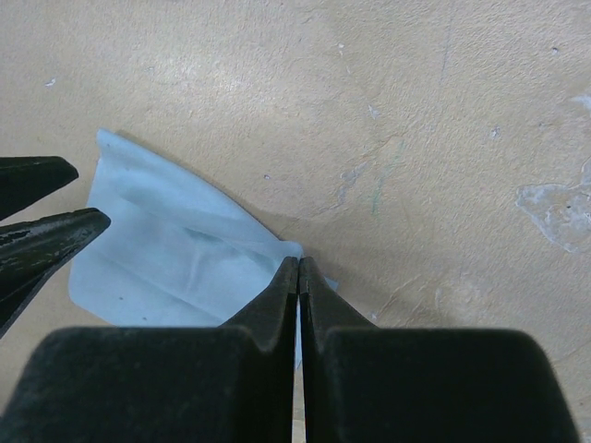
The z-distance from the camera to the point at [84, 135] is 0.177 m.
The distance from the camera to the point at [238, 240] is 0.170 m.
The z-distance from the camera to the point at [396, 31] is 0.134 m.
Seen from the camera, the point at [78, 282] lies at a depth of 0.203 m.
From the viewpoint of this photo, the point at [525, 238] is 0.143 m away.
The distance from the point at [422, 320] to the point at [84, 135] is 0.184 m.
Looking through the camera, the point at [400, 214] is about 0.152 m away.
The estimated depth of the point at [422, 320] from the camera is 0.162 m.
